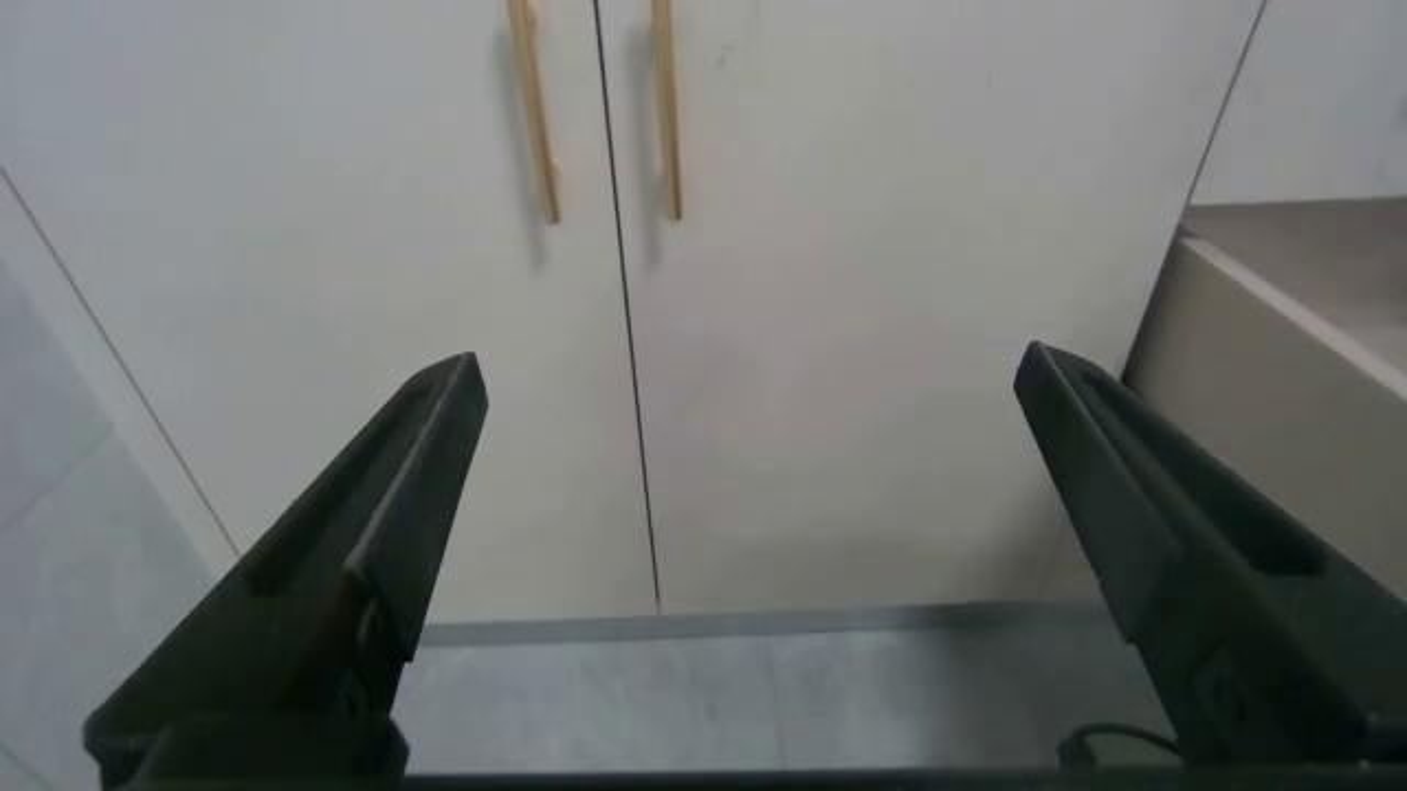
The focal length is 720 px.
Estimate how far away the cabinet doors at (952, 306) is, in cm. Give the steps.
Actual span ≈ 39.8 cm
Opposite edges: (632, 306), (1144, 306)
Apparent span = 1144 - 632 = 512 px
Depth = focal length · actual span / apparent span = 720 · 39.8 / 512 = 56.0 cm
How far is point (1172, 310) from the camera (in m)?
0.551
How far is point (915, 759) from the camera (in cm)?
74.2
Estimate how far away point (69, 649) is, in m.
0.562
